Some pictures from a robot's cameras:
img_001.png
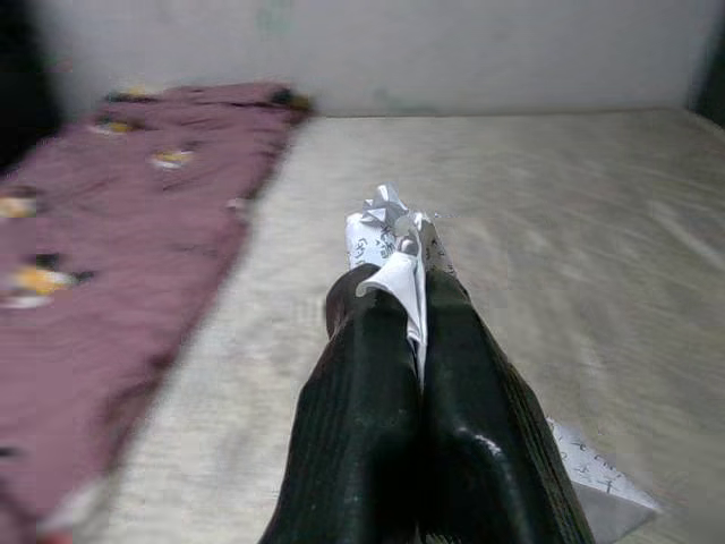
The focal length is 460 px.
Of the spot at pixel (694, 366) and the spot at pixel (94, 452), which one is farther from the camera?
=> spot at pixel (694, 366)
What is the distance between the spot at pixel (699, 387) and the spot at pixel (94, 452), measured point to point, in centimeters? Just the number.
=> 66.9
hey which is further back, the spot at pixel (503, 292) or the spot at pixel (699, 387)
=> spot at pixel (503, 292)
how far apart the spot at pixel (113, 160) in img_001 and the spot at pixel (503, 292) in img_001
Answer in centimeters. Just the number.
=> 89.6
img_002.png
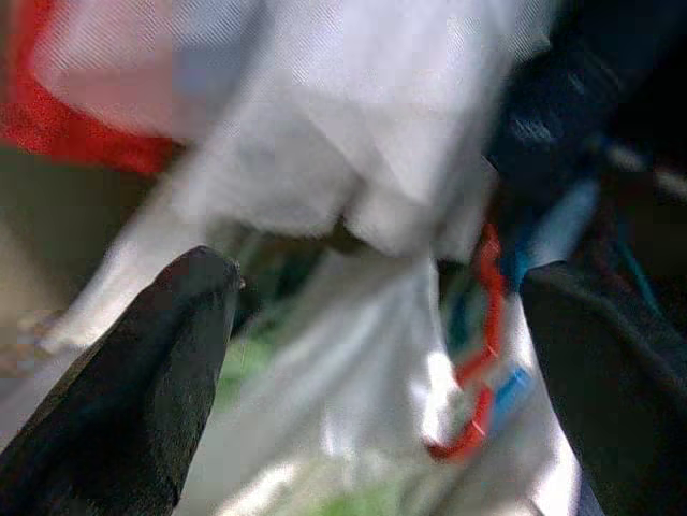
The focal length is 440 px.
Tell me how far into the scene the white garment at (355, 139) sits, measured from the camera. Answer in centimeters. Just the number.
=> 16.3
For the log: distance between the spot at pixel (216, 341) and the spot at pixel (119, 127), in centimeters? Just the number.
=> 14.3
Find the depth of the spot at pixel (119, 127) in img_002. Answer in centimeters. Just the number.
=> 18.9
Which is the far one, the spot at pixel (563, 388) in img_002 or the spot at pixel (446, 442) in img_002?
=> spot at pixel (446, 442) in img_002
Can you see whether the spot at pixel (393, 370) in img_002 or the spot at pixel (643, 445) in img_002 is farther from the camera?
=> spot at pixel (393, 370) in img_002
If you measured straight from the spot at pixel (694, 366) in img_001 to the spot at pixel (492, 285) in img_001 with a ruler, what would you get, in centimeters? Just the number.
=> 26.5
